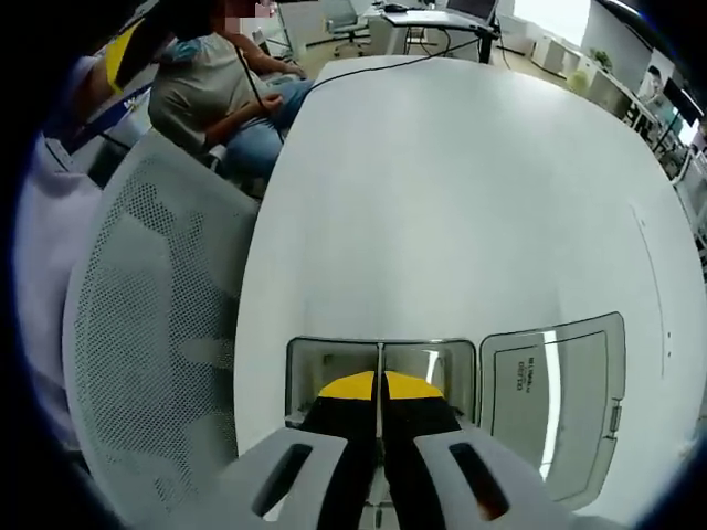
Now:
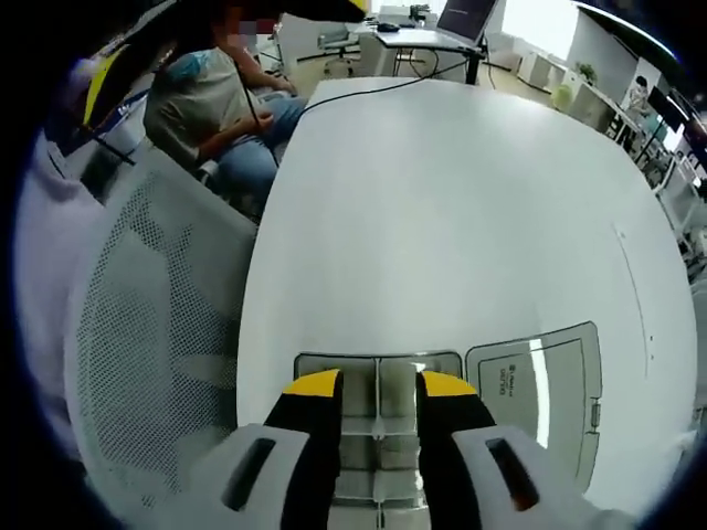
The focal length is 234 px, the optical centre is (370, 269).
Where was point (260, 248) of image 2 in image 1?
[260, 229]
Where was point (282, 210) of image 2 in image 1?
[285, 188]
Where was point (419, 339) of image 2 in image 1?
[427, 326]
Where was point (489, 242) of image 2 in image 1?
[506, 222]
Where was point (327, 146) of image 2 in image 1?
[334, 123]
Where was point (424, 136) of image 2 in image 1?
[436, 112]
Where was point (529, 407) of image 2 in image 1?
[544, 406]
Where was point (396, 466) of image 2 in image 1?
hidden
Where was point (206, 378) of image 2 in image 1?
[206, 360]
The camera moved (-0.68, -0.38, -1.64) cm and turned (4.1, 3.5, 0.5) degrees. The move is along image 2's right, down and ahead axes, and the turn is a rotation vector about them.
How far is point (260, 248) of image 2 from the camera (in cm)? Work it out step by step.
Match in image 1: (260, 229)
Lens distortion: too large to triangulate
Estimated depth ≈ 23.8 cm
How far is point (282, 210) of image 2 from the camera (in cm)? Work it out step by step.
Match in image 1: (285, 188)
Lens distortion: too large to triangulate
Estimated depth ≈ 25.9 cm
